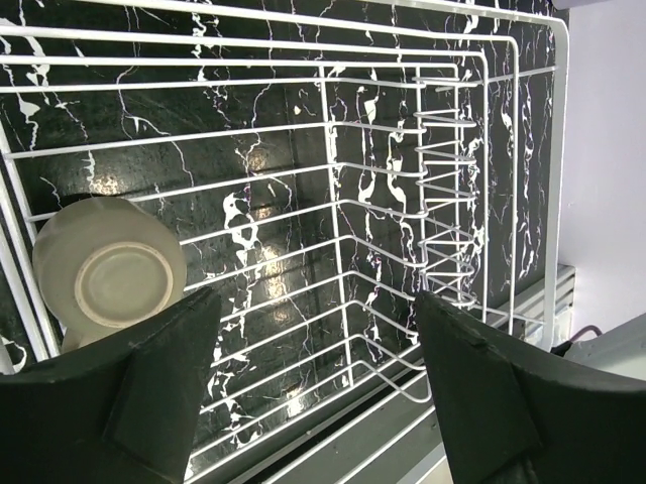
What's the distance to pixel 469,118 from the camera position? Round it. 45 centimeters.
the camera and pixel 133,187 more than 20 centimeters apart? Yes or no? Yes.
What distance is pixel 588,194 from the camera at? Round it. Approximately 67 centimeters.
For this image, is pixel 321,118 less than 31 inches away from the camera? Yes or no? Yes.
